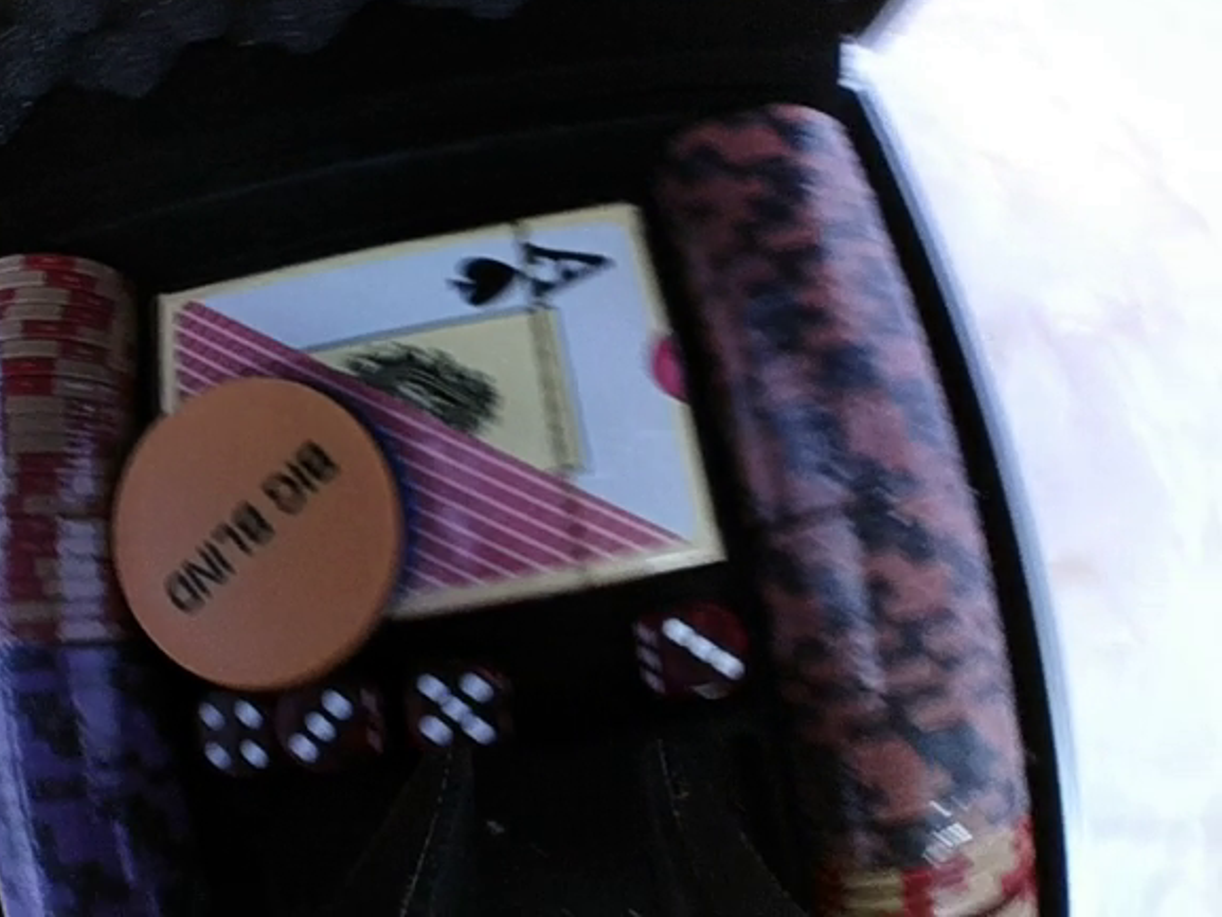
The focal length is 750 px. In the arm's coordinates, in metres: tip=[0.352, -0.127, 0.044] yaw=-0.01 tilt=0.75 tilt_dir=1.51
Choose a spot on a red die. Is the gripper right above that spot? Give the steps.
Red die: pixel (693, 646)
Where the gripper would land: (546, 749)
Error right in the image: about 0.024 m
Error up in the image: about 0.017 m
Image right, in the arm's axes = (cos(yaw), sin(yaw)) = (cos(-0.01), sin(-0.01)) = (1.000, -0.010)
Image up, in the arm's axes = (-sin(yaw), cos(yaw)) = (0.010, 1.000)
Move = error right * image right + error up * image up = 0.024 * (1.000, -0.010) + 0.017 * (0.010, 1.000) = (0.024, 0.017) m
New position = tip + move = (0.352, -0.127) + (0.024, 0.017) = (0.376, -0.110) m
Distance to move = sqrt(0.024^2 + 0.017^2) = 0.029 m
Lined up (within 0.02 m)? 0.029 >= 0.02, so no
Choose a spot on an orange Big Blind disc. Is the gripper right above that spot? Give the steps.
Orange Big Blind disc: pixel (259, 509)
Where the gripper would land: (546, 749)
Error right in the image: about -0.044 m
Error up in the image: about 0.039 m
Image right, in the arm's axes = (cos(yaw), sin(yaw)) = (cos(-0.01), sin(-0.01)) = (1.000, -0.010)
Image up, in the arm's axes = (-sin(yaw), cos(yaw)) = (0.010, 1.000)
Move = error right * image right + error up * image up = -0.044 * (1.000, -0.010) + 0.039 * (0.010, 1.000) = (-0.044, 0.039) m
New position = tip + move = (0.352, -0.127) + (-0.044, 0.039) = (0.308, -0.088) m
Distance to move = sqrt((-0.044)^2 + 0.039^2) = 0.059 m
Lined up (within 0.02 m)? 0.059 >= 0.02, so no
